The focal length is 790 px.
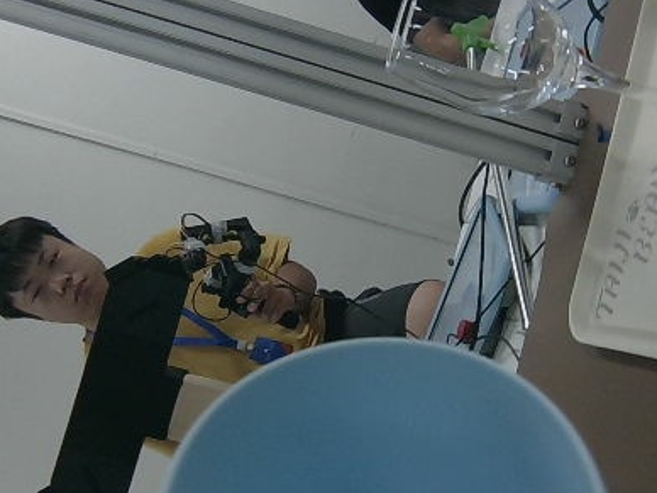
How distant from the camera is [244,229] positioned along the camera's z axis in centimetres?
135.1

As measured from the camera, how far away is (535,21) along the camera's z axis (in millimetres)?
436

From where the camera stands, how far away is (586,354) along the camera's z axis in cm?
55.4

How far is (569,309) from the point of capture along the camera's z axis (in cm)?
56.2

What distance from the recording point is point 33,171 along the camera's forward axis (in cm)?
248.3

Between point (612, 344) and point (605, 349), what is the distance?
36 mm

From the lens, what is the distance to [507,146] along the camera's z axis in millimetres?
654

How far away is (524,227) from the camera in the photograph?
1.01 meters

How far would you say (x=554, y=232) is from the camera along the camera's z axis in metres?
0.66

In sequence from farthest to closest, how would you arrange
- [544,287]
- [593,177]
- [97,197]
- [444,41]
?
[97,197], [544,287], [593,177], [444,41]

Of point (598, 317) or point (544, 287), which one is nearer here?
point (598, 317)

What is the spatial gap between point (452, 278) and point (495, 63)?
2.638 feet

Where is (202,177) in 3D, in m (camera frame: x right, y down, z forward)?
(-0.406, -0.223, 2.542)

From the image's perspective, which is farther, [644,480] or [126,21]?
[126,21]

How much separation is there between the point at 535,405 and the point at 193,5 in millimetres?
525

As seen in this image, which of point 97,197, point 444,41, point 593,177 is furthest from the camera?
point 97,197

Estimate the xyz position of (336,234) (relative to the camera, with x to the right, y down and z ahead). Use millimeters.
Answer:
(25, -39, 2586)

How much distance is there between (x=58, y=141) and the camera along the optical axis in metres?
2.50

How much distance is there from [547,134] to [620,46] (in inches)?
3.50

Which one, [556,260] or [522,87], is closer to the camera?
[522,87]

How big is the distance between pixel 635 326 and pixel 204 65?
1.252 feet

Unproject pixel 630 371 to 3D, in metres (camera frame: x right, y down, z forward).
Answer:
(0.189, 0.078, 0.489)

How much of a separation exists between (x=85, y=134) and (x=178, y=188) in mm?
335
